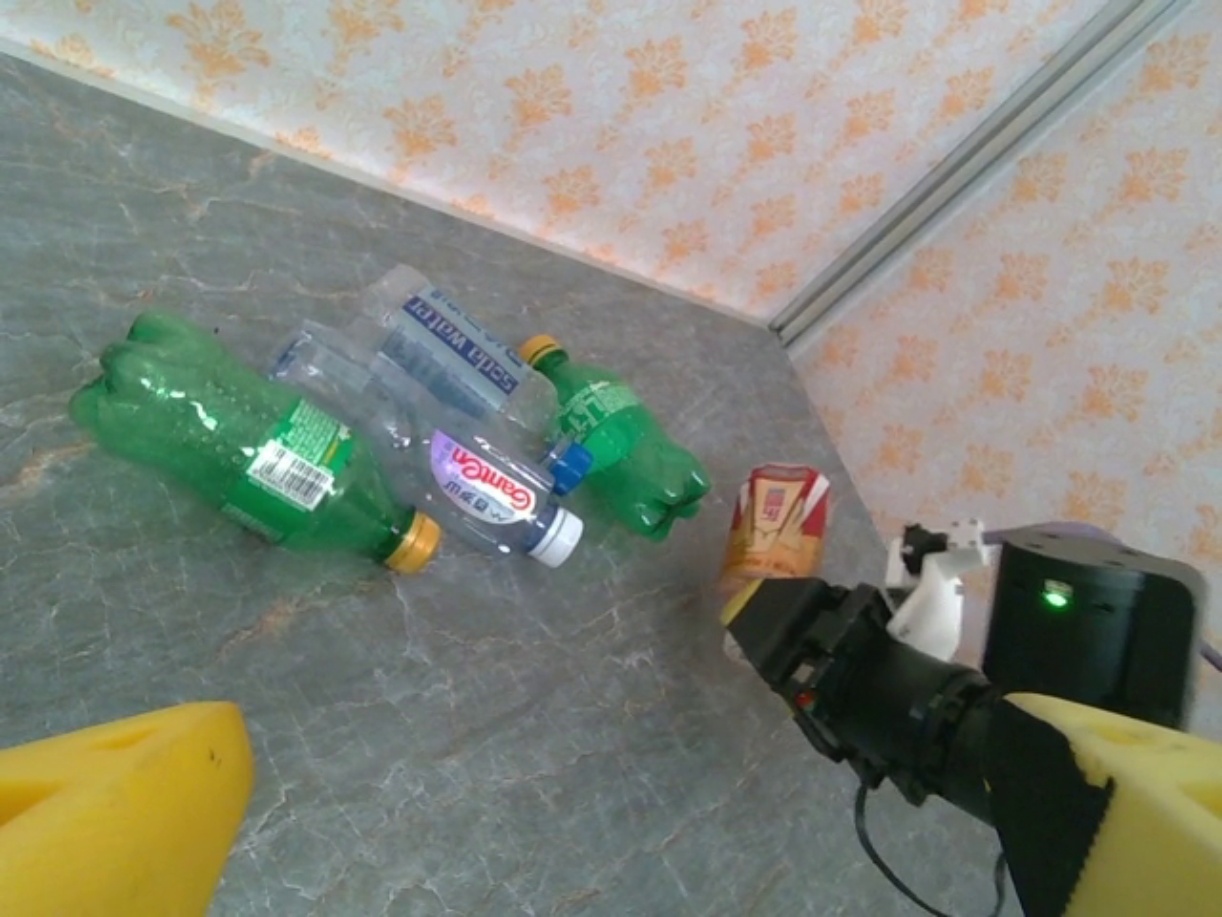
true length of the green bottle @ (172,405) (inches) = 6
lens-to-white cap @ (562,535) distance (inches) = 16
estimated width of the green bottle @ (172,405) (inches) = 2
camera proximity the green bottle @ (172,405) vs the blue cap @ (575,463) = green bottle
